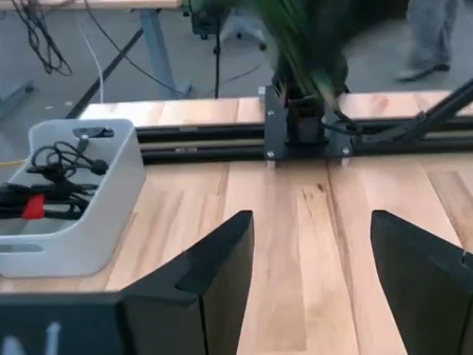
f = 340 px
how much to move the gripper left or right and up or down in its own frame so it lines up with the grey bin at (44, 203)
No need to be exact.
The gripper should go 11 inches to the left and 5 inches down.
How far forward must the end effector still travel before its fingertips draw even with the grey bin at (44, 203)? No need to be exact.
About 10 inches along the axis.
